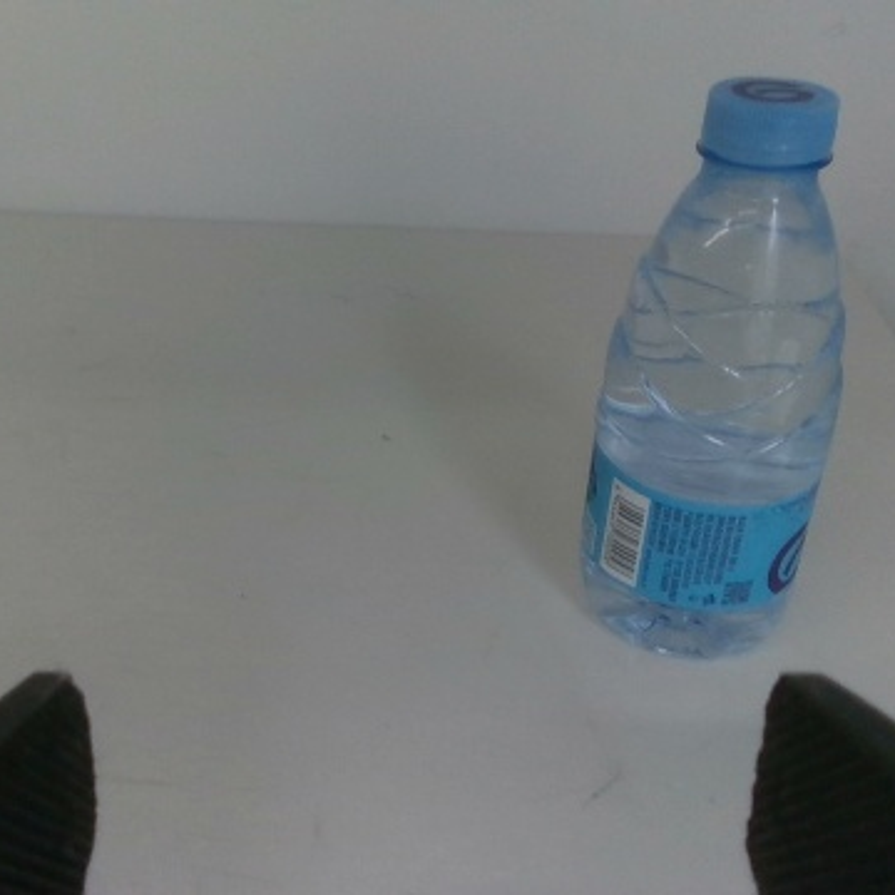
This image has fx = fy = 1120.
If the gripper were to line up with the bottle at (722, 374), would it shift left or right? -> Right.
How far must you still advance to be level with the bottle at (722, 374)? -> About 18.3 centimetres.
